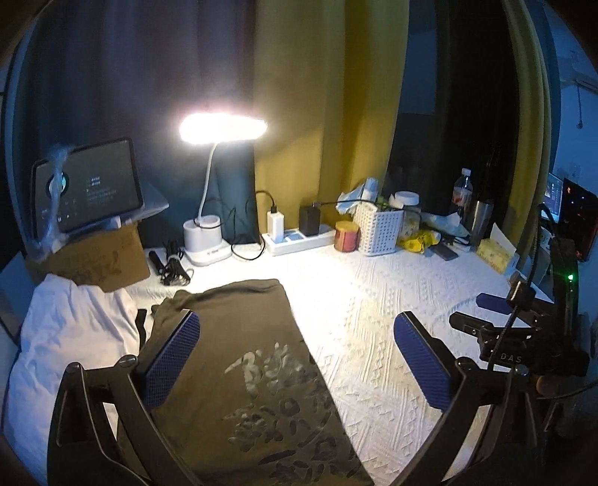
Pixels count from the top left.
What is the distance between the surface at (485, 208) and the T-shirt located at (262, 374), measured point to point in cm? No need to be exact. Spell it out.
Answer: Seventy-three centimetres.
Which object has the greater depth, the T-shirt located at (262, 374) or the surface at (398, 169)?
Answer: The surface at (398, 169).
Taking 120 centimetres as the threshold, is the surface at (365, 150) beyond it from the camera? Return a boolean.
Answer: False
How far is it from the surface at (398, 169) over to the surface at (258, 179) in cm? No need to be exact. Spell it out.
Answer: Sixty-six centimetres.
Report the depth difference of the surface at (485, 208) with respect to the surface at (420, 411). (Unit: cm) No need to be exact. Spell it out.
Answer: Thirty-one centimetres.
